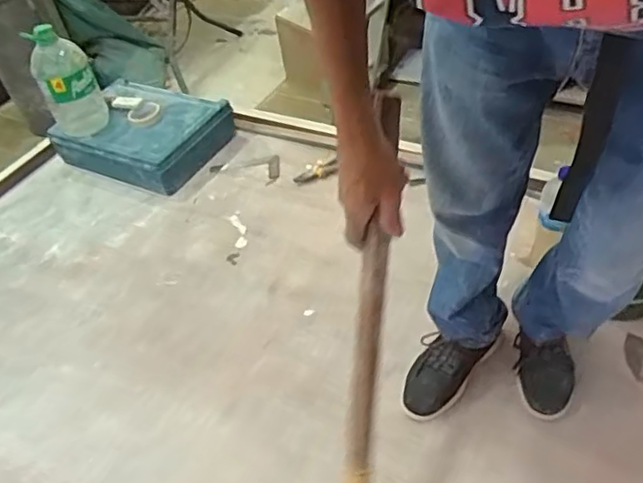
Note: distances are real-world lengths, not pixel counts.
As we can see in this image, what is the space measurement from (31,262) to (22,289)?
3.58 inches

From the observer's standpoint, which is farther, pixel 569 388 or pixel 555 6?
pixel 569 388

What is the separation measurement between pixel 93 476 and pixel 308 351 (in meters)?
0.473

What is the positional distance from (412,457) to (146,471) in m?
0.495

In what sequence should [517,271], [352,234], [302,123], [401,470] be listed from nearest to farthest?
[352,234] → [401,470] → [517,271] → [302,123]

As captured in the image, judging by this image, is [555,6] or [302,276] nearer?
[555,6]

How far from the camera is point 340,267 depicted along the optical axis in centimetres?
136.4

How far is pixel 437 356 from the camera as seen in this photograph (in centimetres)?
111.2

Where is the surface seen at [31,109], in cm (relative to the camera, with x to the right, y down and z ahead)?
(-117.8, -53.6, 239.0)

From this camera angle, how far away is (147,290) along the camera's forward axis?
1434mm

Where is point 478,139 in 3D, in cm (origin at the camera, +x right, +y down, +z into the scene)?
(19.0, -12.3, 71.2)

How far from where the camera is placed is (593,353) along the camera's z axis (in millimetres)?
1162

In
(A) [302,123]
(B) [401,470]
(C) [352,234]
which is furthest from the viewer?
(A) [302,123]

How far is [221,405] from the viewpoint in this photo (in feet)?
3.891

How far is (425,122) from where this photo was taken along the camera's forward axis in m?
0.747

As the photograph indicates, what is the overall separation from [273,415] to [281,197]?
65.6 centimetres

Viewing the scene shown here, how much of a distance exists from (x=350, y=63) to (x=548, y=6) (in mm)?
256

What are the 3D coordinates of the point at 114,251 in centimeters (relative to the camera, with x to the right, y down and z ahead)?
(-53.9, 2.5, 153.4)

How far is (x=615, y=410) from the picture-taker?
1.080 meters

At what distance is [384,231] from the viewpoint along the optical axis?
0.611 meters

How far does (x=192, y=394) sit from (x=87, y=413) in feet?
0.702

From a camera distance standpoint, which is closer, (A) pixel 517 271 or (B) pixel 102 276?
(A) pixel 517 271

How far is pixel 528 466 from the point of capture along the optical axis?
1030mm
